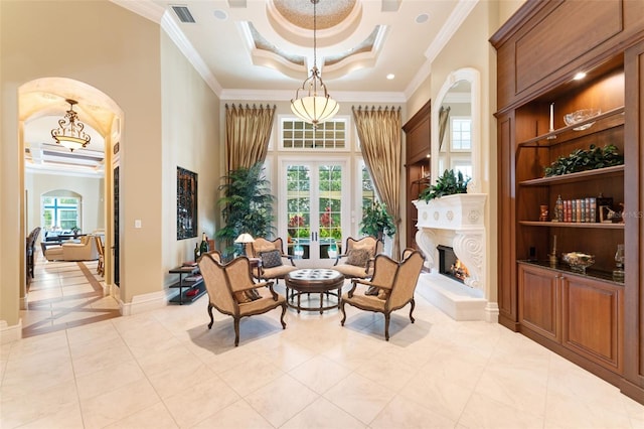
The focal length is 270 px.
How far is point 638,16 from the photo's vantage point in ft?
6.81

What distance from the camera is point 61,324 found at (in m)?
3.59

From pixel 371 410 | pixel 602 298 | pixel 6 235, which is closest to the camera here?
pixel 371 410

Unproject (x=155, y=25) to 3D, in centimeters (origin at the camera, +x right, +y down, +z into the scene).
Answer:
(-251, -284, 407)

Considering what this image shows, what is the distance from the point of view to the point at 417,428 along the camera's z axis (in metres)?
1.80

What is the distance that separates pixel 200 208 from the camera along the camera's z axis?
18.2 ft

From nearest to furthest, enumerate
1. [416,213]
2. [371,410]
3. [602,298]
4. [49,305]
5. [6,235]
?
[371,410] → [602,298] → [6,235] → [49,305] → [416,213]

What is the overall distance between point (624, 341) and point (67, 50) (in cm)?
651

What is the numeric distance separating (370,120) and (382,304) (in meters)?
4.81

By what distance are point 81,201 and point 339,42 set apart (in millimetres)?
14433

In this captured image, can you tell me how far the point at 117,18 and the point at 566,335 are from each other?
6.64 meters

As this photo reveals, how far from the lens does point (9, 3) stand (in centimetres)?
302

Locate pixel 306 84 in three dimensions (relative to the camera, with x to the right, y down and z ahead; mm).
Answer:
(-353, -2952, 6117)

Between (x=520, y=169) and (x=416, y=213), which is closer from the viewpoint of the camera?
(x=520, y=169)

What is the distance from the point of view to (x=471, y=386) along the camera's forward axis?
2.24 metres

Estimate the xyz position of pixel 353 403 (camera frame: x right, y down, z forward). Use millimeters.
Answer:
(240, 1430, 2047)

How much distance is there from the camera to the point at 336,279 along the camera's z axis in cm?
394

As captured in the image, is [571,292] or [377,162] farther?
[377,162]

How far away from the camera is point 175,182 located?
178 inches

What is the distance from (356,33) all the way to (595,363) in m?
5.21

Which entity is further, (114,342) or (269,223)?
(269,223)

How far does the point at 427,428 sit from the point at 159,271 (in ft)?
13.2

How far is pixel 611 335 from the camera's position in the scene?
228cm
